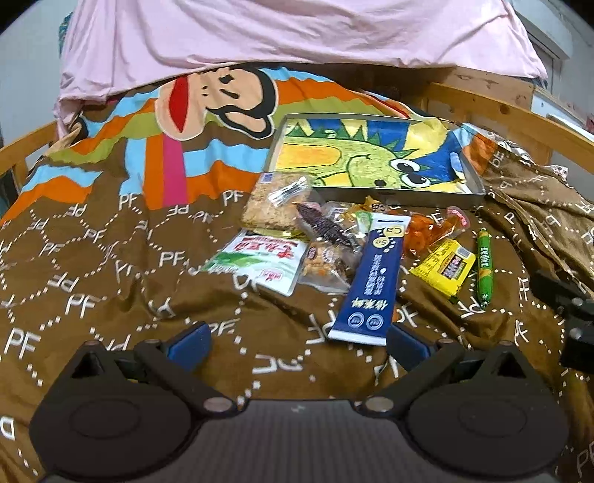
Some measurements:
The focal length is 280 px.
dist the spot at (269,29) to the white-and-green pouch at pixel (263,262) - 66.6 centimeters
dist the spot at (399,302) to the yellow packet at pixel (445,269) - 6.9 centimeters
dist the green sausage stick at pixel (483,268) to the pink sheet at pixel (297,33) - 69.9 centimeters
